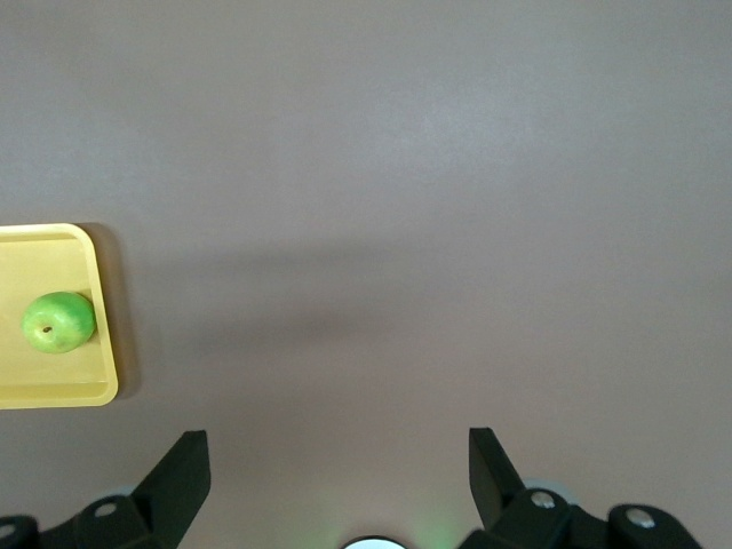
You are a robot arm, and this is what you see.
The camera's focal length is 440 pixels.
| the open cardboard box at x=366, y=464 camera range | not in this picture |
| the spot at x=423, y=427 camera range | 65.4 cm |
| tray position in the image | x=57, y=390 |
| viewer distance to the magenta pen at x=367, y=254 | not in view |
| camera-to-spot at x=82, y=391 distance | 64.5 cm |
